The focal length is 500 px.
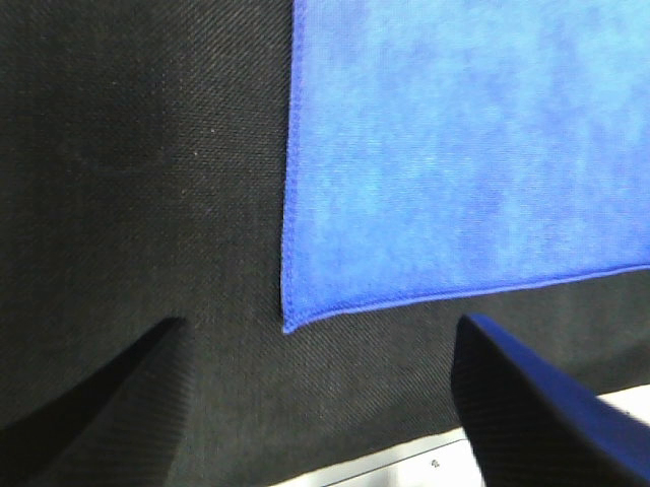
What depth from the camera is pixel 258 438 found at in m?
0.227

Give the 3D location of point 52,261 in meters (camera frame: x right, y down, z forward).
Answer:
(-0.094, 0.014, 0.176)

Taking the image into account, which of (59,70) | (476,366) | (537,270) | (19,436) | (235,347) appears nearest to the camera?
(19,436)

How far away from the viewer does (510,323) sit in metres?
0.307

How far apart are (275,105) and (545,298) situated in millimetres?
218

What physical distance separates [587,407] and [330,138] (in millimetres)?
167

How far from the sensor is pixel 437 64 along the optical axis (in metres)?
0.254

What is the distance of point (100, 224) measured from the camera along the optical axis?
182 millimetres

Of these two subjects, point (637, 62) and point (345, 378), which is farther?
point (637, 62)

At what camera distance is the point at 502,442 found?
3.77 inches

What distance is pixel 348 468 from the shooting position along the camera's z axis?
258 mm

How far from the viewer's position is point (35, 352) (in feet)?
0.576

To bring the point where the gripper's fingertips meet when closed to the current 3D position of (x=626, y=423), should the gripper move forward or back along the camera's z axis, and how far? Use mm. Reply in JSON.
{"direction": "back", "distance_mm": 46}

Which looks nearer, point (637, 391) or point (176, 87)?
point (176, 87)

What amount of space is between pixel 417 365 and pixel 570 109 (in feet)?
0.594

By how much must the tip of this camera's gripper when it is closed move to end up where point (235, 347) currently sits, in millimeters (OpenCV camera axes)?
(-37, 22, 94)

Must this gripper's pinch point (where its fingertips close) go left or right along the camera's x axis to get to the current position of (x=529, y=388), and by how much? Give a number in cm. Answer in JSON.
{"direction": "right", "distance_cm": 3.5}

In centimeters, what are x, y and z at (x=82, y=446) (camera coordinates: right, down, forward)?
(-3.2, 3.0, 6.8)

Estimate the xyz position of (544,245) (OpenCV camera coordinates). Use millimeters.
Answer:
(138, 15, 314)

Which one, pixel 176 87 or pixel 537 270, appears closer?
pixel 176 87

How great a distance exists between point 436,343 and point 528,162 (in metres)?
0.119

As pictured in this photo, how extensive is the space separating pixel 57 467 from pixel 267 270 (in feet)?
0.515

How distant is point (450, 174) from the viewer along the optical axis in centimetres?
26.8

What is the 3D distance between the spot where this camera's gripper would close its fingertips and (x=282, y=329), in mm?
107

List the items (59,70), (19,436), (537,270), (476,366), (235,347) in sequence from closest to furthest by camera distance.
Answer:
(19,436)
(476,366)
(59,70)
(235,347)
(537,270)

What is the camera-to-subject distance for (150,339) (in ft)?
0.336

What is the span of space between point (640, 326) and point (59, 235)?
1.288 ft
